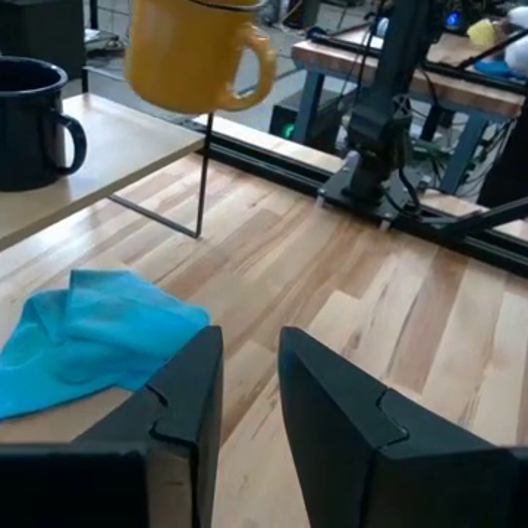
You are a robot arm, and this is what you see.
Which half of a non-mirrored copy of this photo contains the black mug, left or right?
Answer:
Left
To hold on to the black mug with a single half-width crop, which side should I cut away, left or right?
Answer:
Right
